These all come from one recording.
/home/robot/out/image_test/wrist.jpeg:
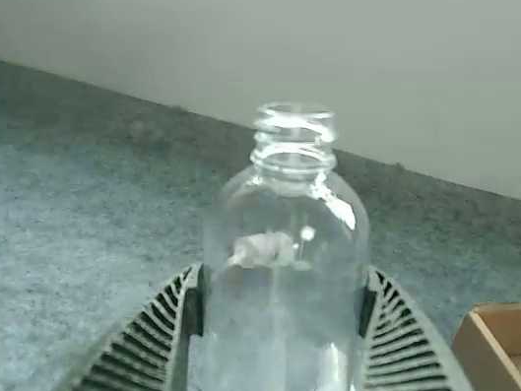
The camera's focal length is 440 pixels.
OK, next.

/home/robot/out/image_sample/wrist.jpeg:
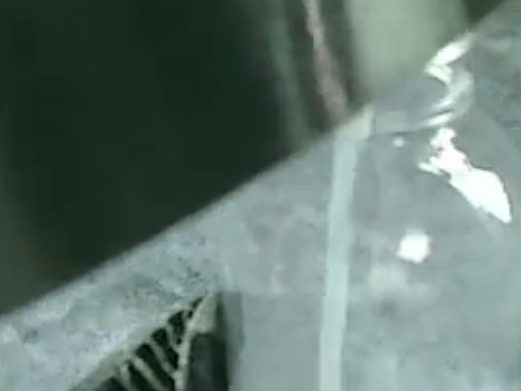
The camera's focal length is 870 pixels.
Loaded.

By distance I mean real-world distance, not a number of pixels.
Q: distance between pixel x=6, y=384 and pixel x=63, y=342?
0.016 m
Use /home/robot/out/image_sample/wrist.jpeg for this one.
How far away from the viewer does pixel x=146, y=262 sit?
0.243 m
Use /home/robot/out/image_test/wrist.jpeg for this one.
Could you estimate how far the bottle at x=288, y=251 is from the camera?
0.105 m
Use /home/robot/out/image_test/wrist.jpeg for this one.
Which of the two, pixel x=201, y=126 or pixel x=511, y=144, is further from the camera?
Pixel x=201, y=126
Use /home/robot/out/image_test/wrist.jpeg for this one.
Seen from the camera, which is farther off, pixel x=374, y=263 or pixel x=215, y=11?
Pixel x=215, y=11
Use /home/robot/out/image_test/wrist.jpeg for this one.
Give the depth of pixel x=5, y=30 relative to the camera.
0.540 m
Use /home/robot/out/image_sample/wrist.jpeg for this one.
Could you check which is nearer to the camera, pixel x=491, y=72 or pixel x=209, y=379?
Pixel x=209, y=379
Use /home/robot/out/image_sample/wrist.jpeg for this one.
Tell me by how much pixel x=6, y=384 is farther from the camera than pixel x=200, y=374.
0.110 m
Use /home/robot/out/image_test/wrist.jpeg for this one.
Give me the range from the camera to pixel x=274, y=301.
0.108 m
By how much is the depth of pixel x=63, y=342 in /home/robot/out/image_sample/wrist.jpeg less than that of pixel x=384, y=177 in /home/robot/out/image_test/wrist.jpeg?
0.197 m
